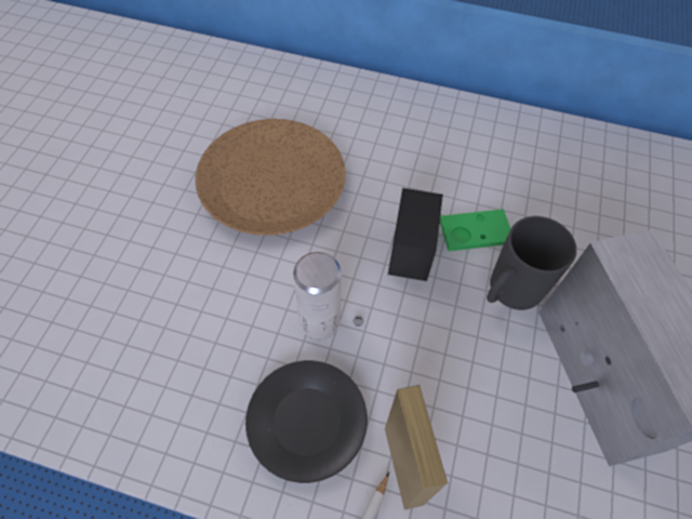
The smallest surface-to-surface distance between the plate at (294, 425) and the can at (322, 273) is 0.033 m.
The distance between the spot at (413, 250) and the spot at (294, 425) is 0.256 m.
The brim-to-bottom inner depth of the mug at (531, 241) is 0.102 m.
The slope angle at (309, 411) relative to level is 0°.
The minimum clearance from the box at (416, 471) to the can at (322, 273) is 0.132 m.
